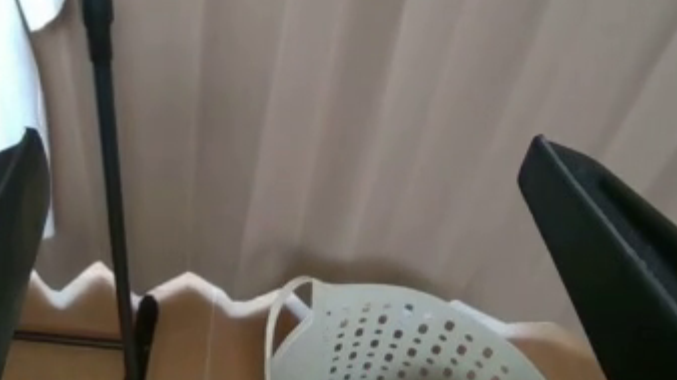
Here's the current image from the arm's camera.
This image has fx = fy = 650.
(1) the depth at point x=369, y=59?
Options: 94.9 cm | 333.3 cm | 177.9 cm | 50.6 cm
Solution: 94.9 cm
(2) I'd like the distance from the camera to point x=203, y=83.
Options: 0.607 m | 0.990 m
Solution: 0.990 m
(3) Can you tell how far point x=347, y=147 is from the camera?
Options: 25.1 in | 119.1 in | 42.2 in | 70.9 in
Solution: 42.2 in
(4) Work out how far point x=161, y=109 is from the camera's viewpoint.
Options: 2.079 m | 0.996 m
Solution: 0.996 m
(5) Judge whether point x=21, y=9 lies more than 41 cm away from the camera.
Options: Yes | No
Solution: Yes
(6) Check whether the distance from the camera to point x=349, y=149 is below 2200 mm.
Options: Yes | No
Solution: Yes
